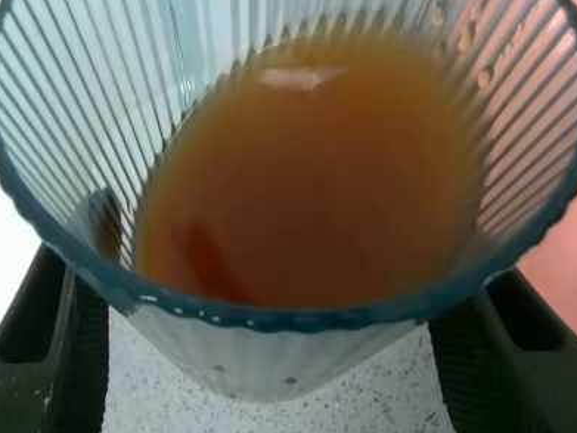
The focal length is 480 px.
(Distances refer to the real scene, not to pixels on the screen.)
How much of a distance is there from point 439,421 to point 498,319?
0.170m

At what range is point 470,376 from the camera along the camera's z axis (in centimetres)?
9.5

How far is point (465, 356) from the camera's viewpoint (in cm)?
9.6

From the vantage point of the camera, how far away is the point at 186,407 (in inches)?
13.42

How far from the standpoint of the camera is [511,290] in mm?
96

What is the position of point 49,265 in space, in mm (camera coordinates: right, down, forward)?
(-47, 10, 89)

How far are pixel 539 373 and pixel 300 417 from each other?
8.89 inches

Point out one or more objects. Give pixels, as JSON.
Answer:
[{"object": "cup", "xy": [98, 113]}]

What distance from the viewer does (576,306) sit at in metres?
0.173

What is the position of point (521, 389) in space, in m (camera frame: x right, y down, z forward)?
(0.036, 0.027, 0.079)

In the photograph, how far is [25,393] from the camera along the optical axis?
0.067 metres

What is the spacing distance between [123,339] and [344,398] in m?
0.218

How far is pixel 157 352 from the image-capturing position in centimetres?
36.8

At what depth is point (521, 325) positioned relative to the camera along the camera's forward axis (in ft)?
0.302

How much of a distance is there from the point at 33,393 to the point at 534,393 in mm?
76
